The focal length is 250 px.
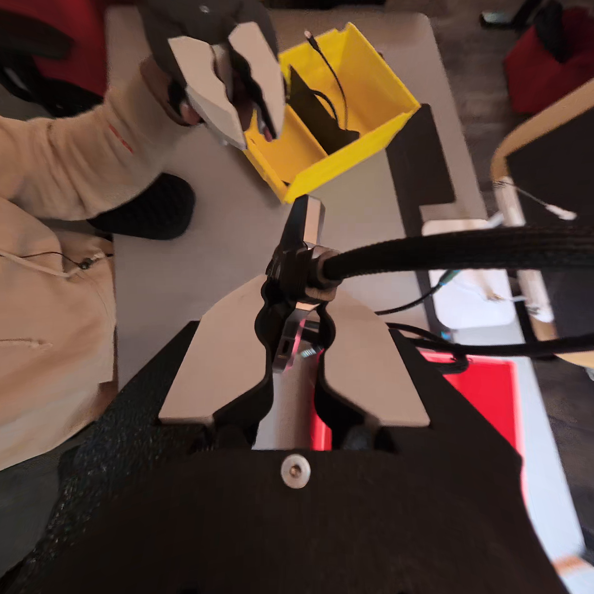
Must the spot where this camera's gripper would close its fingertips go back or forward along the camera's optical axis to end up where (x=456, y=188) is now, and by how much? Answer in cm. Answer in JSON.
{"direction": "forward", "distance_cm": 40.7}

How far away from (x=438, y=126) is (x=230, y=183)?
49.5 cm

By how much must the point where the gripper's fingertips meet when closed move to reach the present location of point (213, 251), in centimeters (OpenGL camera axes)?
(-15.4, 7.6, -32.0)

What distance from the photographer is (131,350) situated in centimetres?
41.8

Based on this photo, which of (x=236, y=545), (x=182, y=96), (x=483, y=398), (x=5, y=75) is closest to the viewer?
(x=236, y=545)

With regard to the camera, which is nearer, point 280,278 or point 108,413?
point 108,413

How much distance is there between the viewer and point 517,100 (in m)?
1.522

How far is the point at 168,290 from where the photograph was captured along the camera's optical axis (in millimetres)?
442

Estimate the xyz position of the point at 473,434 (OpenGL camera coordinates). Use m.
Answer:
(0.043, -0.033, -0.060)

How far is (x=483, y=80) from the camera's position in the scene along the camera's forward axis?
1587mm

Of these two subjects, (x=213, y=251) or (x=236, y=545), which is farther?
(x=213, y=251)

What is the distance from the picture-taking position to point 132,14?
0.537 meters

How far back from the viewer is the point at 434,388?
7.1cm

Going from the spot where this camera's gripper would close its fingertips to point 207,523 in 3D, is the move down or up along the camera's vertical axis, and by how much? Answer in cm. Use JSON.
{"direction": "down", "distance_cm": 4.7}

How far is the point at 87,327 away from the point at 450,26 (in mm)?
2595

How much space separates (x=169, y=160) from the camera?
0.487 m

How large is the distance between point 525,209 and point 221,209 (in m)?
0.486

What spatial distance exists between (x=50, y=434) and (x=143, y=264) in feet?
0.910

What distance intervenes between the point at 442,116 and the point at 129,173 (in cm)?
67.1

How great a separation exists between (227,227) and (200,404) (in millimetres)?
454

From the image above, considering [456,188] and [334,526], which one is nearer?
[334,526]

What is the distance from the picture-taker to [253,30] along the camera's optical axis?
19.2 centimetres

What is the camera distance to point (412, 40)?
0.615 m

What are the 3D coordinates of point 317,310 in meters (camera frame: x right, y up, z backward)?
(0.010, -0.006, -0.116)

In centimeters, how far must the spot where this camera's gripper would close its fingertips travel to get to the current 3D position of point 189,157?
48.7

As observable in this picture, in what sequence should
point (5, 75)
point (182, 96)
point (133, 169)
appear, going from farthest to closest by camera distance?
point (5, 75) > point (133, 169) > point (182, 96)

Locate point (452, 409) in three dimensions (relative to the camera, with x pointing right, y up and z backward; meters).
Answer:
(0.041, -0.030, -0.066)
